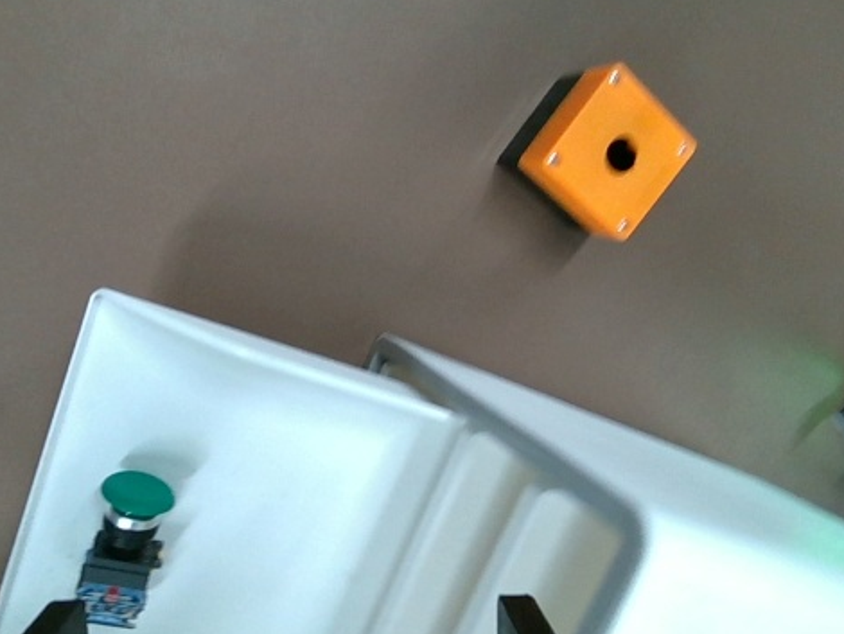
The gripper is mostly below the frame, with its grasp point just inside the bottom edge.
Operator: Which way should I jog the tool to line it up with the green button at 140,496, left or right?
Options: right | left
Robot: left
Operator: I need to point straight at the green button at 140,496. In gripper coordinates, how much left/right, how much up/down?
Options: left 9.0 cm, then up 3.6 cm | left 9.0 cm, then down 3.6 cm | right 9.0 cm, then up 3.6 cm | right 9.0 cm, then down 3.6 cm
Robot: left 9.0 cm, then down 3.6 cm
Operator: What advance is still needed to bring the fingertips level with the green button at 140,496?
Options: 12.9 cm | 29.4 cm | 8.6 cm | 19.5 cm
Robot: 19.5 cm
